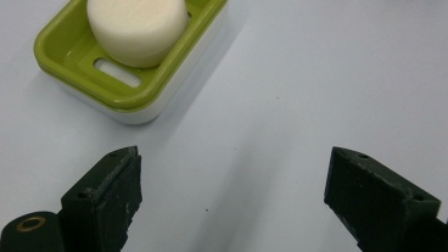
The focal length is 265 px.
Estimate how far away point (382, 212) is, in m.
0.073
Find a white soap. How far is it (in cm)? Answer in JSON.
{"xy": [137, 27], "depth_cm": 16.7}
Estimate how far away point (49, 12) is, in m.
0.232
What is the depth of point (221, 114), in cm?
19.7
